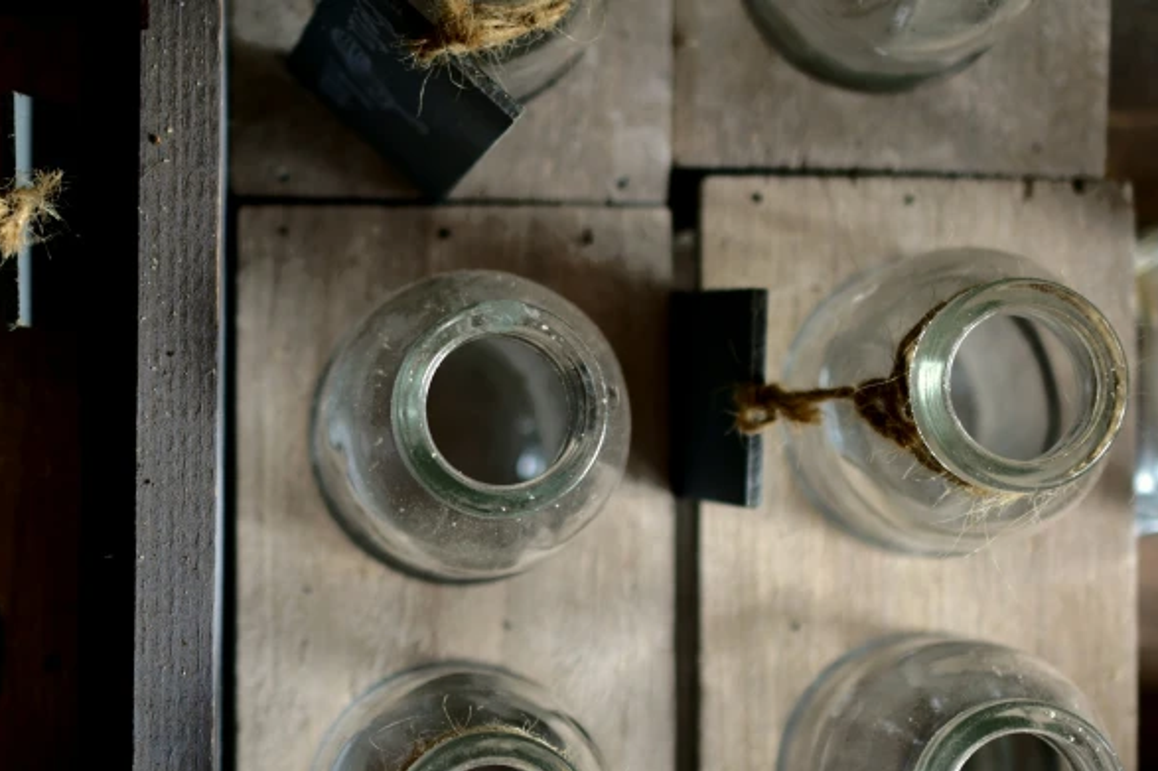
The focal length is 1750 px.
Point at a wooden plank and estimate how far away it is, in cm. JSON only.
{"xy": [833, 610], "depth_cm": 47.8}
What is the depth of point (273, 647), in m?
0.471
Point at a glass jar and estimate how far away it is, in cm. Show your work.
Pixel: (955, 399)
Edges: (742, 419), (1121, 355)
Apparent size = √((1121 - 742)² + (419 - 355)²) = 384 px
Actual size ≈ 9.7 cm
Distance from the camera = focal length × actual size / apparent size = 1750 × 9.7 / 384 = 44.2 cm
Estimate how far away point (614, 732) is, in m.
0.476
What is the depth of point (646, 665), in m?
0.476
